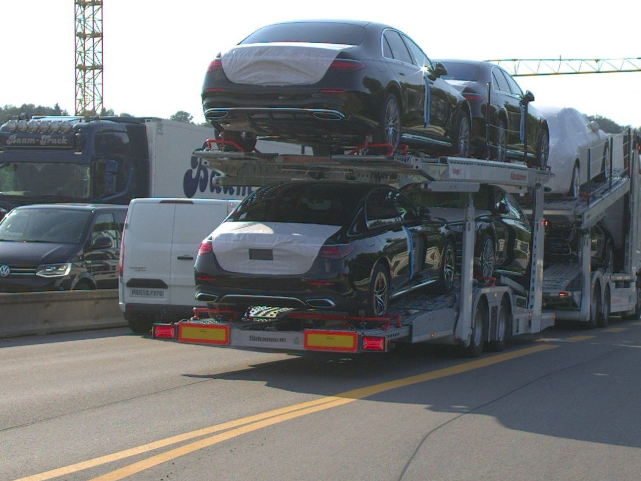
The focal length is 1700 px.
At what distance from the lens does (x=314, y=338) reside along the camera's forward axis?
16.7m

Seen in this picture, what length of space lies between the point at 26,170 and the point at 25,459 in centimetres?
2508

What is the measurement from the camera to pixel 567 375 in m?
18.7

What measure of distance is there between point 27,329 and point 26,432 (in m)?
10.8

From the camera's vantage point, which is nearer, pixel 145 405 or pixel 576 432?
pixel 576 432

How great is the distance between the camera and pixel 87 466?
10.6m

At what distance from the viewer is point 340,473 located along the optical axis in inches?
412

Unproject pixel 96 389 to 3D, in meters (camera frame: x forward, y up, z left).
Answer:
(15.65, -1.36, 2.05)

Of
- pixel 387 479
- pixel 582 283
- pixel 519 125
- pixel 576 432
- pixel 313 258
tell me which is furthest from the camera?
pixel 582 283

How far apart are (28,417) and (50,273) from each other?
14002 mm

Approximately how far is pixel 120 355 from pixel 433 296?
12.5 ft

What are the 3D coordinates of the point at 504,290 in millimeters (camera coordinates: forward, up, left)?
(21352, -624, -2323)

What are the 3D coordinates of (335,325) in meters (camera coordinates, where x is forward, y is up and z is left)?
(18.88, -0.93, -0.16)

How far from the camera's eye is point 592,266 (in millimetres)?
28744

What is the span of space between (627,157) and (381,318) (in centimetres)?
1779

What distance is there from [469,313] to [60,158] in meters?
16.4

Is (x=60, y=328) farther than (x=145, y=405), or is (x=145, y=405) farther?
(x=60, y=328)

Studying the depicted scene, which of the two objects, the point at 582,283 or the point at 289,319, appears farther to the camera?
the point at 582,283

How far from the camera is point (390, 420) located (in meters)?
13.5

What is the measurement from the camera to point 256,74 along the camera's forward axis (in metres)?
17.1

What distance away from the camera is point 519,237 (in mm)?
24242

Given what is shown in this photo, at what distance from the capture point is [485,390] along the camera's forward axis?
1636cm

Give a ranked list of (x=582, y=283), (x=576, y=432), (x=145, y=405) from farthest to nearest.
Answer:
(x=582, y=283), (x=145, y=405), (x=576, y=432)
